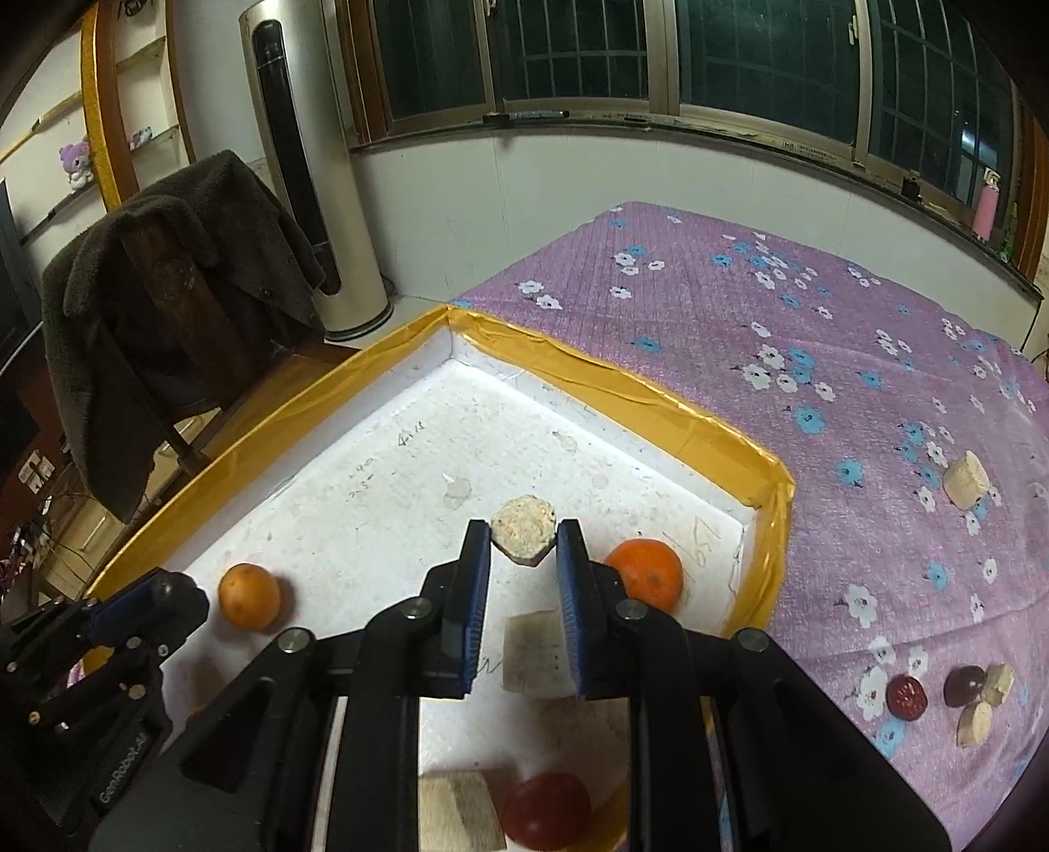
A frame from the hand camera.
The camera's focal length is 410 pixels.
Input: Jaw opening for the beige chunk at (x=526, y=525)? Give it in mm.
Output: 19 millimeters or so.
